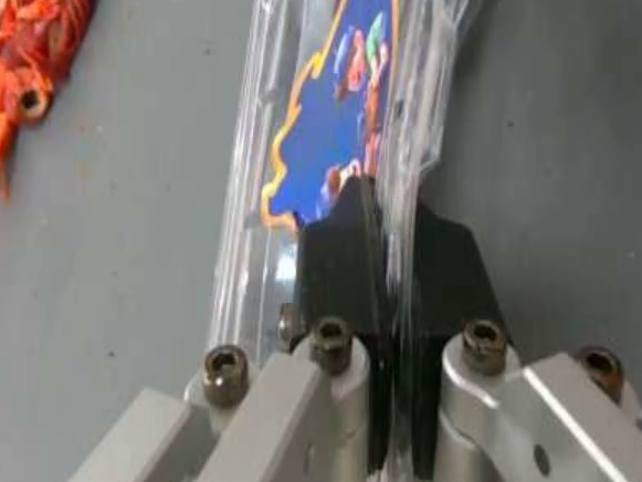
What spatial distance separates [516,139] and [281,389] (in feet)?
0.337

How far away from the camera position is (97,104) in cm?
32.0

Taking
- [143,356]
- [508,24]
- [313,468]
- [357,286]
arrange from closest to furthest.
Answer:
[313,468] → [357,286] → [508,24] → [143,356]

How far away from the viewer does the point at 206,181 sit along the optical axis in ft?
0.774

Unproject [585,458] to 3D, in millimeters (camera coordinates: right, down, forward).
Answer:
(33, 20, 67)

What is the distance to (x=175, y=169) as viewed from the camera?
25.3cm

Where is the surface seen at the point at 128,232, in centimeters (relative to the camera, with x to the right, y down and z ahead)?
(-9.3, -0.3, 26.4)

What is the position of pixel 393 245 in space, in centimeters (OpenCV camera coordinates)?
(1.6, 0.1, 11.5)

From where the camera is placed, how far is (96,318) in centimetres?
26.3

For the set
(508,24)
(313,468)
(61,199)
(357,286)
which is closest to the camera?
(313,468)

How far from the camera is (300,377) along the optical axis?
3.16 inches

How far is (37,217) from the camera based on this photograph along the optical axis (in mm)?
331

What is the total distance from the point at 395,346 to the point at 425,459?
1.7 cm

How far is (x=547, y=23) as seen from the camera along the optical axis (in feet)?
0.504

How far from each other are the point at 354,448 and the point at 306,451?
1.6cm

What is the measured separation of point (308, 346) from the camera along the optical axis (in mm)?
91

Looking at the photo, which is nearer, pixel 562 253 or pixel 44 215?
pixel 562 253

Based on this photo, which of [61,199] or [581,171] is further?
[61,199]

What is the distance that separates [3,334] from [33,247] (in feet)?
0.133

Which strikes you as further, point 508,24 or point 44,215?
point 44,215

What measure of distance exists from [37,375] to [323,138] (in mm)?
212

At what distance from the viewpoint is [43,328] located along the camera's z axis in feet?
0.959

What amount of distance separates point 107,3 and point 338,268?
0.305 metres
